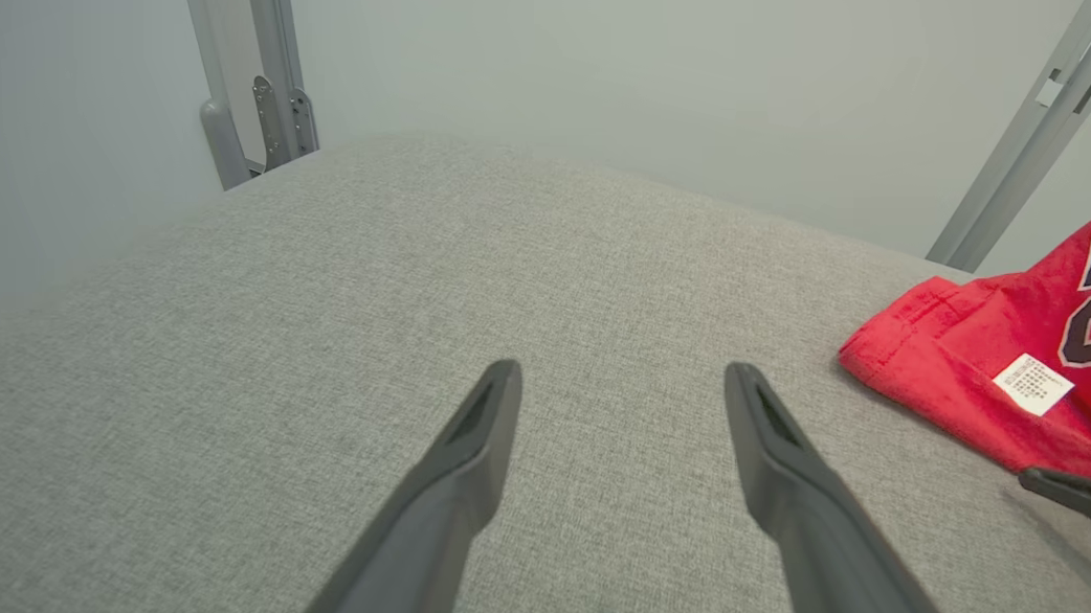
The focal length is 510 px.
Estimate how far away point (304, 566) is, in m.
0.158
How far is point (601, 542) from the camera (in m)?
0.176
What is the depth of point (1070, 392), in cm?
24.6
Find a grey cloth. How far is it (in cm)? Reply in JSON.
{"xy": [185, 421], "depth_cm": 18.7}
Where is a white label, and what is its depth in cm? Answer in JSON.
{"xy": [1032, 384], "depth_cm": 24.8}
